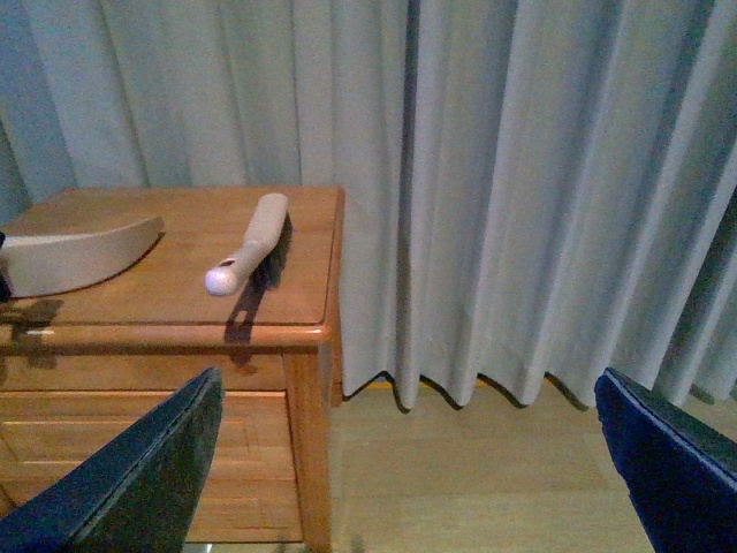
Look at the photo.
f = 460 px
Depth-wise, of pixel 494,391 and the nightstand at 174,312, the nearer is the nightstand at 174,312.
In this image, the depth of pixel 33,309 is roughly 19 inches.
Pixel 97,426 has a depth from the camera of 21 inches.
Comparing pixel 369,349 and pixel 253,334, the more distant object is pixel 369,349.
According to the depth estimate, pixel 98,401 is 20 inches from the camera.
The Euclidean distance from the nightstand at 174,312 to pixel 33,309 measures 6 inches.
